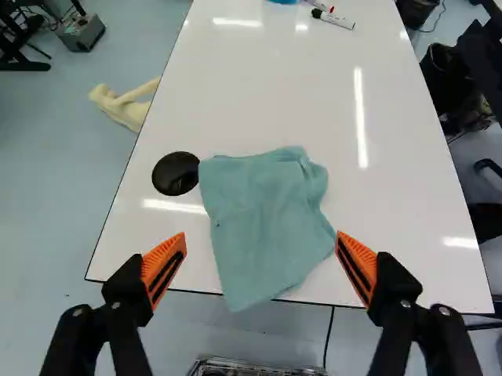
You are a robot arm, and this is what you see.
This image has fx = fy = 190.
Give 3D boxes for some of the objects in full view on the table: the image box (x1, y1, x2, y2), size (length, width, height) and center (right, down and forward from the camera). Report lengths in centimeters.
1. teal cloth: [198, 146, 335, 311]; [21.2, 18.6, 4.7]; [3.0, 4.0, 28.0] cm

